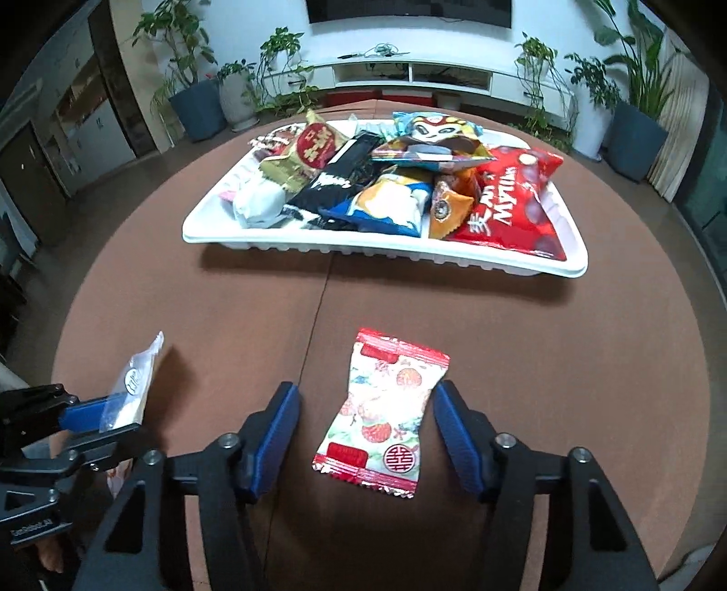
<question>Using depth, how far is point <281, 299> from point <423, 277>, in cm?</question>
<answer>That's roughly 8 cm.</answer>
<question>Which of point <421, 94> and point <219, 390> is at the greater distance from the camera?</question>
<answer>That's point <421, 94>.</answer>
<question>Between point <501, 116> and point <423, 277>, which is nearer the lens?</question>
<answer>Point <423, 277> is the nearer one.</answer>
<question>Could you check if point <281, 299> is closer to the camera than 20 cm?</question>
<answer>yep</answer>
